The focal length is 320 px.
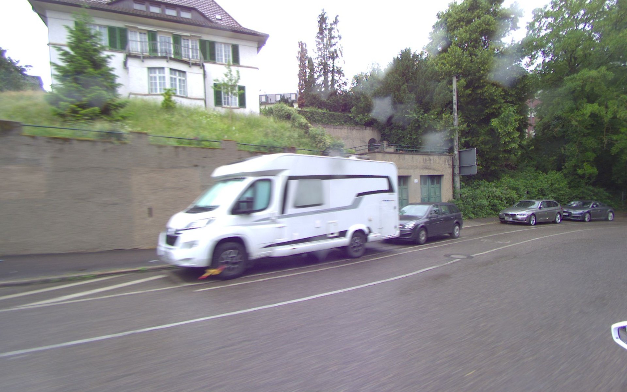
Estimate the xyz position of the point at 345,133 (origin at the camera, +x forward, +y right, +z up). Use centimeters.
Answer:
(2610, 241, 506)

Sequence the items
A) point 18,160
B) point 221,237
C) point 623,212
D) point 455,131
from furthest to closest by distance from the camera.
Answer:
point 623,212
point 455,131
point 18,160
point 221,237

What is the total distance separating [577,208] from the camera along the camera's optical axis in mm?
21193

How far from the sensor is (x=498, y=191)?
75.8 feet

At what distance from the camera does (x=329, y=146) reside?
695 inches

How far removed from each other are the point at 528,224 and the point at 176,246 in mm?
17730

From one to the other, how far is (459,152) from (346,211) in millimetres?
16318

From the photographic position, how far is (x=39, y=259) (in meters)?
8.00

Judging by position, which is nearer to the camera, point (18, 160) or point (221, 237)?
point (221, 237)

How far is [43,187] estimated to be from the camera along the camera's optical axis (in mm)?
8681

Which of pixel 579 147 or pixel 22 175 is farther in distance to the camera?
pixel 579 147

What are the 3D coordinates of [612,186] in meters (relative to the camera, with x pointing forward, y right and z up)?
(29.29, 27.05, 1.09)

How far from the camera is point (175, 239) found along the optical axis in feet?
22.2

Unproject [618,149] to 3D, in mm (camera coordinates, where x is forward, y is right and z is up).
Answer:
(25648, 24107, 3764)

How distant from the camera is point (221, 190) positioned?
23.6ft

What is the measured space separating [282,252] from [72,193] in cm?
641

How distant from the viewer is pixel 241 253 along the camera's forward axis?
677 centimetres

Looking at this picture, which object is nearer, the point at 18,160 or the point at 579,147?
the point at 18,160

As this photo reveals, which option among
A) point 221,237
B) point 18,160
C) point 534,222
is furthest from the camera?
point 534,222

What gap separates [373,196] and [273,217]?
11.5 ft

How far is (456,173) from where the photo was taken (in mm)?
22020

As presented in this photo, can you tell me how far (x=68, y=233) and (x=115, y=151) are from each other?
252 centimetres

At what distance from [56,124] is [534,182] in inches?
1152
